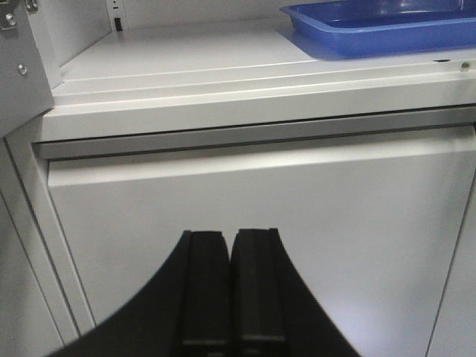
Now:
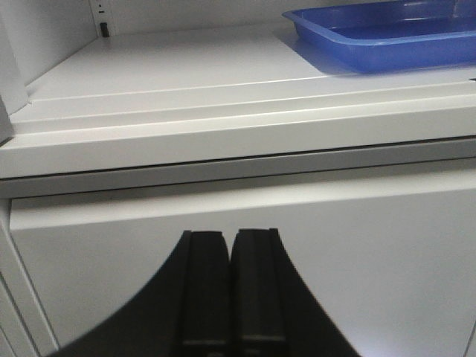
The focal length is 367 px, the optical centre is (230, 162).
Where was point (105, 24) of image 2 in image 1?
[118, 19]
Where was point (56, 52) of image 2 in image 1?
[80, 42]
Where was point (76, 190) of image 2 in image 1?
[104, 152]
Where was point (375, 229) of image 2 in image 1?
[355, 189]
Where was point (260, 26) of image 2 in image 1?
[261, 20]
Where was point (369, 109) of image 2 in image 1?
[348, 85]
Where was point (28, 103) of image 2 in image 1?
[62, 82]
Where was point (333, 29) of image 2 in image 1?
[327, 22]
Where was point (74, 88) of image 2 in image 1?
[98, 71]
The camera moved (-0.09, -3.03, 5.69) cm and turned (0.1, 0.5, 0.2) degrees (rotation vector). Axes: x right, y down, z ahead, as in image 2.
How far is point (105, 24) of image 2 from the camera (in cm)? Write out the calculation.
Same point in image 1: (118, 19)
Lens distortion: small
Without the rotation = (118, 19) rotated by (-0.1, -0.5, -0.2) degrees = (114, 20)
Parallax in x = 114 - 105 = 9 px, too small to triangulate
Depth by eye ~ 65.7 cm
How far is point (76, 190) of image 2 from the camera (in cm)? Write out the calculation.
Same point in image 1: (104, 152)
Lens distortion: small
Without the rotation = (104, 152) rotated by (-0.1, -0.5, -0.2) degrees = (100, 153)
Parallax in y = 153 - 190 = -37 px
Pixels from centre = 153 - 162 = -9 px
Depth = (focal length * move down - pixels from centre * move ahead) / parallax = (367 * (-3.03) - (-9) * 5.69) / (-37) = (-1112.01 - (-51.21)) / (-37) = -1060.8 / (-37) = 28.7 cm
